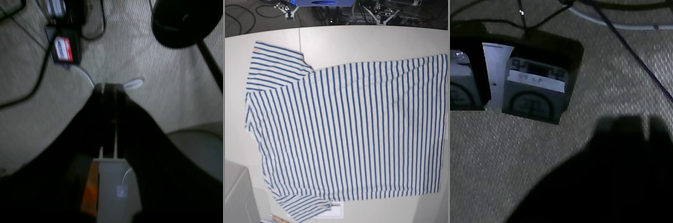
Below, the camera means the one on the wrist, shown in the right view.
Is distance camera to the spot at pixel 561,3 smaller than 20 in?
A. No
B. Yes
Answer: A
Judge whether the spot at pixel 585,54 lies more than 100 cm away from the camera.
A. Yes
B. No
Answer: B
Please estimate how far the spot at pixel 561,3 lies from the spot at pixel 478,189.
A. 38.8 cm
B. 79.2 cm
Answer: A
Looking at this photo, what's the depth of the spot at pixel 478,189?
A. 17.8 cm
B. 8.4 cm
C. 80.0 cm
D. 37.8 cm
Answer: C
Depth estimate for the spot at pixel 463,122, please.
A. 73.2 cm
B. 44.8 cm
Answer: A
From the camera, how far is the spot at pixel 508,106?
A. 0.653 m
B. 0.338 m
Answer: A
